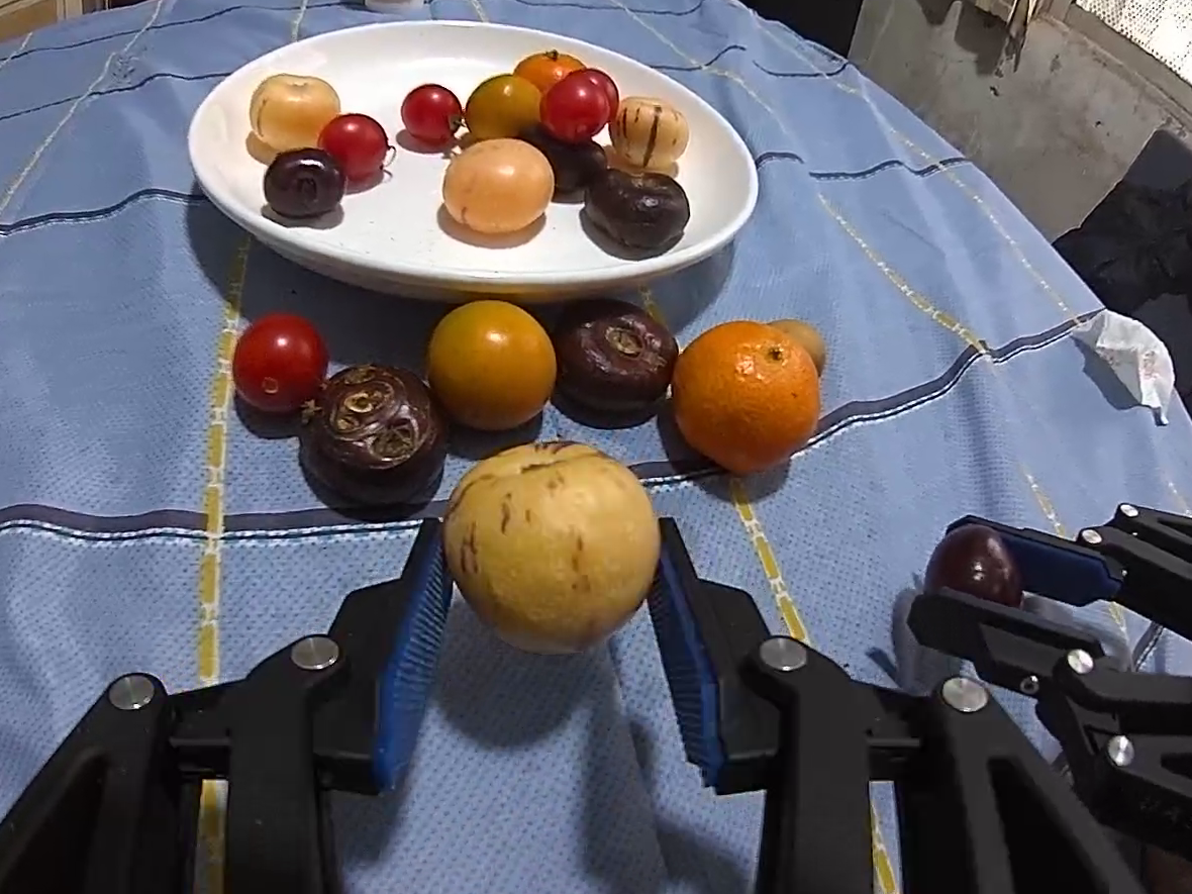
**Question:** Which side of the red tomato at x=278, y=368, right or left from the camera's view, can a gripper come in from sideways with no risk of bumping the orange at x=743, y=386?
Options: right | left
**Answer:** left

**Question:** By the rule that equal-sized things look smaller with distance, which of two equal-sized objects at these positions would seem smallest, the orange at x=743, y=386 or the pale yellow fruit at x=553, y=536?
Options: the orange | the pale yellow fruit
**Answer:** the orange

**Question:** With a barrier placed midway between the red tomato at x=278, y=368 and the orange at x=743, y=386, which side of it in the image, right or left, would the arm reach to grab the red tomato at x=278, y=368?
Options: left | right
**Answer:** left

**Question:** Would the red tomato at x=278, y=368 need a longer hook than the pale yellow fruit at x=553, y=536 to pull it in to the camera?
Options: no | yes
**Answer:** yes

